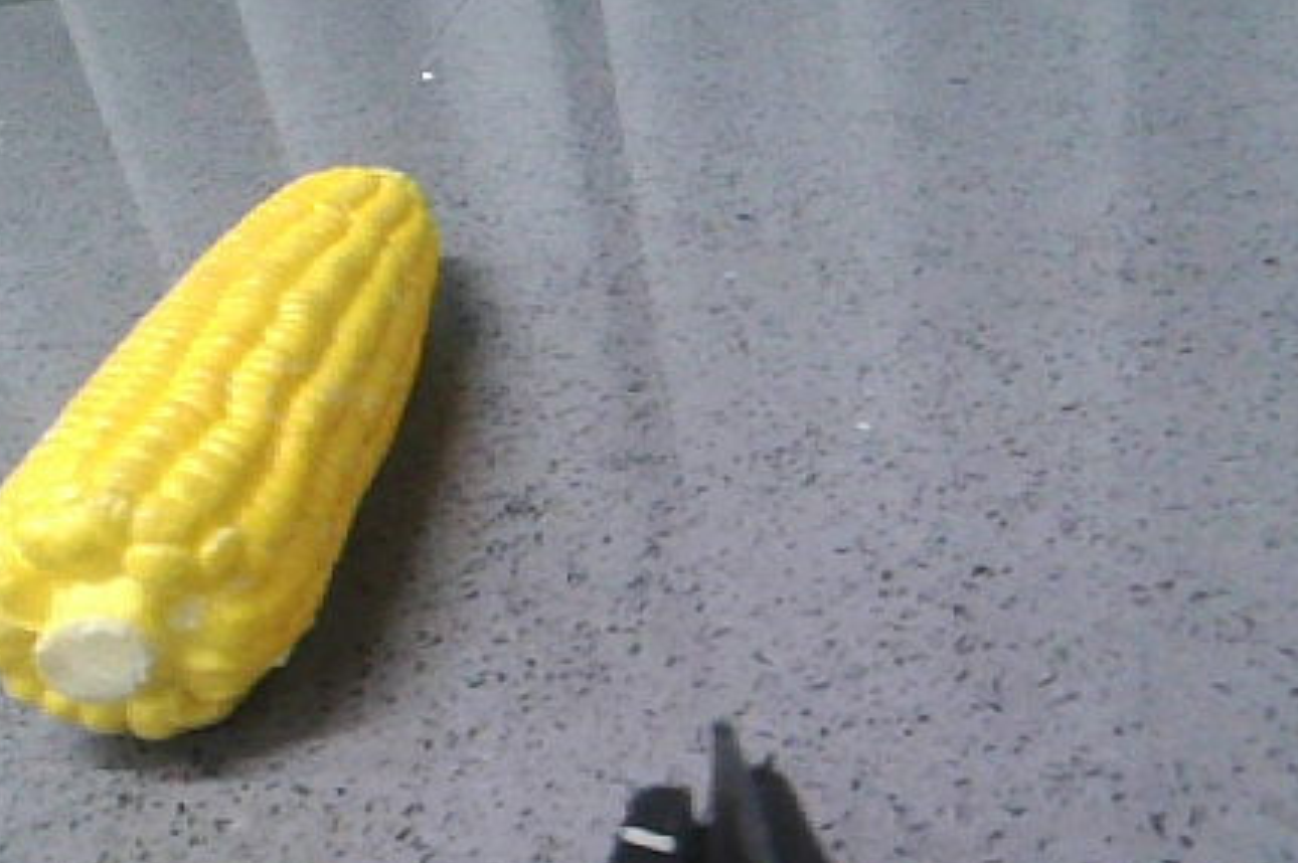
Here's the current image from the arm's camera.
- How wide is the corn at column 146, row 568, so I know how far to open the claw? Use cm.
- Looks like 4.9 centimeters.
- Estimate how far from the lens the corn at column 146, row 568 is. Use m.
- 0.206 meters.
